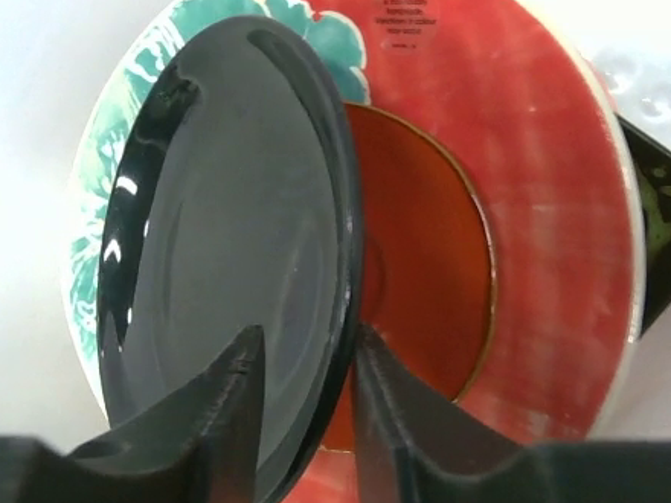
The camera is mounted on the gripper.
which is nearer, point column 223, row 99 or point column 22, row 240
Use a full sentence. The nearer to the camera, of point column 223, row 99 and point column 22, row 240, is point column 223, row 99.
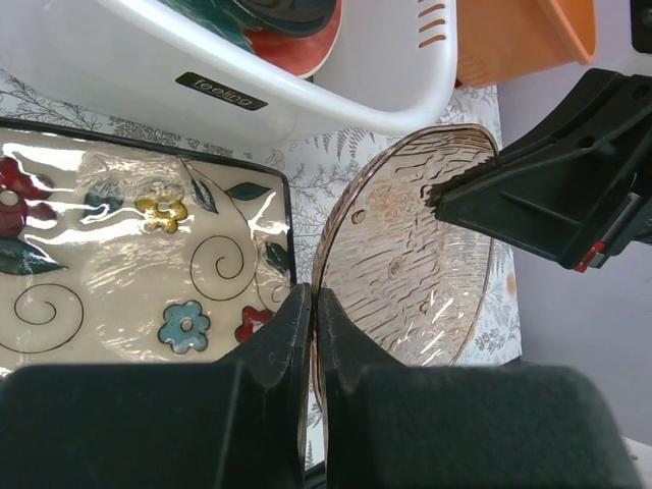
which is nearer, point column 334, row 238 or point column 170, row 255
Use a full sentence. The nearer to the camera, of point column 334, row 238 and point column 170, row 255, is point column 334, row 238.
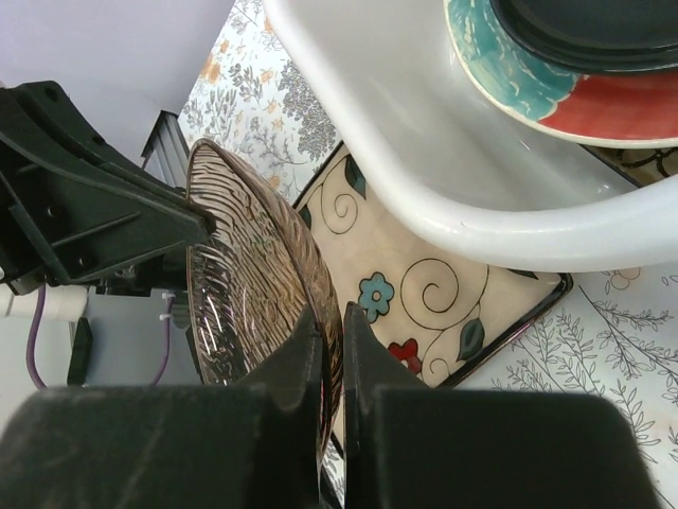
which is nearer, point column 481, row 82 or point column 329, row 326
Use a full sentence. The nearer to the camera, of point column 481, row 82 and point column 329, row 326, is point column 329, row 326.
